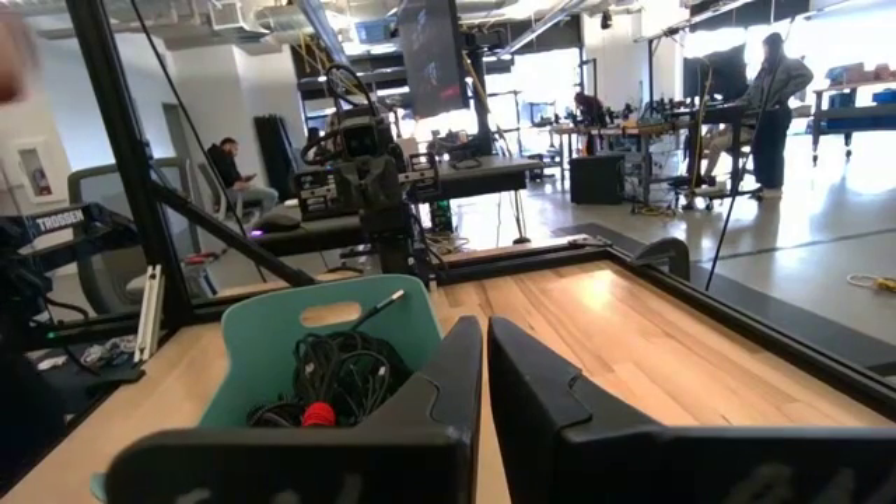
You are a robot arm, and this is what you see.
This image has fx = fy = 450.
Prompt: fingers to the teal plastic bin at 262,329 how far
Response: ~34.0 centimetres

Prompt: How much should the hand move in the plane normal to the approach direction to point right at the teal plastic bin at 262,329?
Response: left by 17.2 centimetres and down by 14.7 centimetres

